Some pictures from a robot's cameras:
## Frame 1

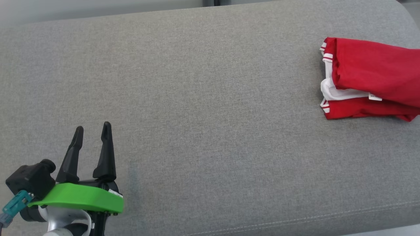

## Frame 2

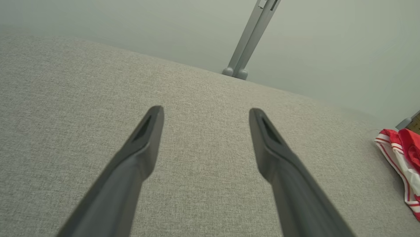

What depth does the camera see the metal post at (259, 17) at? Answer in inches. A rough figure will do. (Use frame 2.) 24
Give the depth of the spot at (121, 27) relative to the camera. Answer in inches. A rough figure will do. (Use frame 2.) 23
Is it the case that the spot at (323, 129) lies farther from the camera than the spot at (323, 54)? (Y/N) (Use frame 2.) N
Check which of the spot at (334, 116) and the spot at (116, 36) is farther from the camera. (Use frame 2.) spot at (116, 36)
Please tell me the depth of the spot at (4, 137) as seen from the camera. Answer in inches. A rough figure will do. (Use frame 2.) 8
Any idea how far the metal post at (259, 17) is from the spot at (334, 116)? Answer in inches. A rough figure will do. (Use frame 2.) 13
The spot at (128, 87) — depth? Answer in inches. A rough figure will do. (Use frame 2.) 12
